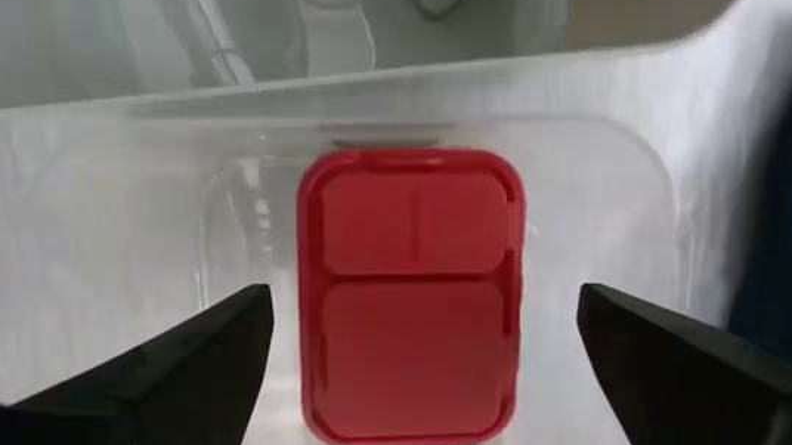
What move do the gripper fingers need, in their own frame, to reach the red squarish jar?
=> 5 millimetres left, then 7 millimetres up, then 9 millimetres back
